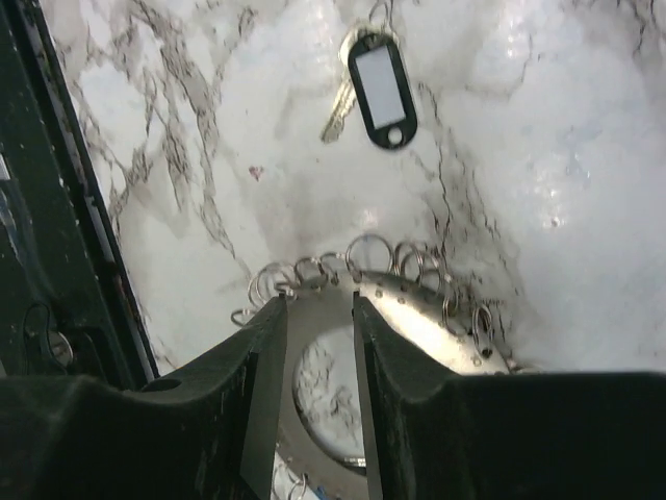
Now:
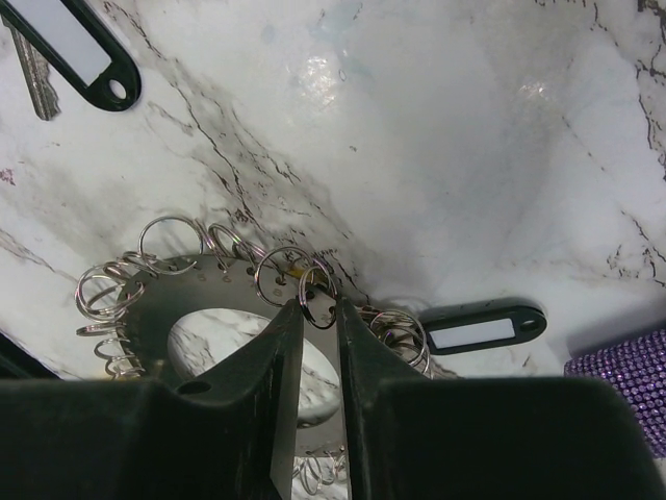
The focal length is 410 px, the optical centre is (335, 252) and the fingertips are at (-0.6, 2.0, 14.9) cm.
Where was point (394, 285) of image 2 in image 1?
[541, 347]
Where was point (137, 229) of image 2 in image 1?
[338, 241]
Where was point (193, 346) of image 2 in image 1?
[316, 363]
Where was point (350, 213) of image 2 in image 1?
[529, 273]
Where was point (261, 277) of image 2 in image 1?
[433, 307]
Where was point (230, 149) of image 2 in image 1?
[455, 199]
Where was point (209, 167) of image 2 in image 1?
[431, 207]
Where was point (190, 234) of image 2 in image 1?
[383, 256]
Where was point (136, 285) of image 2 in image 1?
[313, 287]
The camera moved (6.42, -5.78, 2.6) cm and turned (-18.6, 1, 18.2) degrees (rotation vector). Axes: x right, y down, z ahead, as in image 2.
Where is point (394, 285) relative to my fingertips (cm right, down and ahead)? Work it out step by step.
Same point in image 1: (541, 347)
Lens distortion: small
Corrected for the turn = (541, 347) rotated by (18.6, -1, -18.2) degrees = (531, 147)
Parallax in y = 147 - 285 = -138 px
Pixels from centre = 147 - 252 = -105 px
Depth = (focal length × move down - pixels from centre × move ahead) / parallax = (410 × (-5.78) - (-105) × 2.6) / (-138) = (-2369.8 - (-273)) / (-138) = -2096.8 / (-138) = 15.2 cm
Right of the camera = (x - centre x) × depth / focal length = (394 - 335) × 15.2 / 410 = 2.2 cm
Down from the camera = (y - centre y) × depth / focal length = (285 - 252) × 15.2 / 410 = 1.2 cm
From the fingertips = (right, down, depth) - fingertips = (2.2, 1.2, 15.2) - (-0.6, 2.0, 14.9) = (2.8, -0.8, 0.3) cm
Between the fingers? maybe
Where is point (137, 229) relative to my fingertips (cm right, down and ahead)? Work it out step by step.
Same point in image 1: (338, 241)
Lens distortion: small
Corrected for the turn = (338, 241) rotated by (18.6, -1, -18.2) degrees = (305, 105)
Parallax in x = 305 - 137 = 168 px
Pixels from centre = 305 - 335 = -30 px
Depth = (focal length × move right - pixels from centre × move ahead) / parallax = (410 × 6.42 - (-30) × 2.6) / 168 = (2632.2 - (-78)) / 168 = 2710.2 / 168 = 16.1 cm
Right of the camera = (x - centre x) × depth / focal length = (137 - 335) × 16.1 / 410 = -7.8 cm
Down from the camera = (y - centre y) × depth / focal length = (229 - 252) × 16.1 / 410 = -0.9 cm
From the fingertips = (right, down, depth) - fingertips = (-7.8, -0.9, 16.1) - (-0.6, 2.0, 14.9) = (-7.2, -2.9, 1.2) cm
Between the fingers? no
